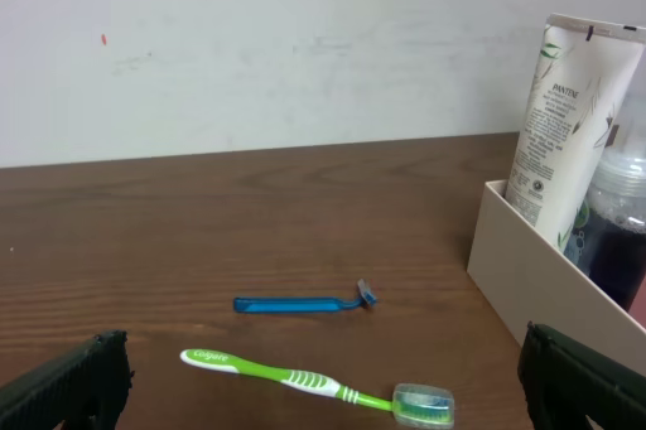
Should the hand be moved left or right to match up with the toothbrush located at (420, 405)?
Right, as far as I can tell.
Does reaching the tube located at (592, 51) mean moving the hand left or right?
right
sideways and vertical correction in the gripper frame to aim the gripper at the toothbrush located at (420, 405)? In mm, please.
Go 64 millimeters right and 146 millimeters down.
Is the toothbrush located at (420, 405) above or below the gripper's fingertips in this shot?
The toothbrush located at (420, 405) appears below the gripper's fingertips in the shot.
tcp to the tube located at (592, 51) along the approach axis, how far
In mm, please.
180 millimeters from the fingertips.
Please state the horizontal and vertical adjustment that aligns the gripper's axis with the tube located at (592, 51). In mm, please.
Move 161 millimeters right and 48 millimeters up.
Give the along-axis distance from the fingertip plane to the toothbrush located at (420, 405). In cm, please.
Roughly 9.8 centimeters ahead of the tips.
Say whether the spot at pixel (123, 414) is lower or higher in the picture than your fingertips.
In the picture, the spot at pixel (123, 414) appears lower than the fingertips.
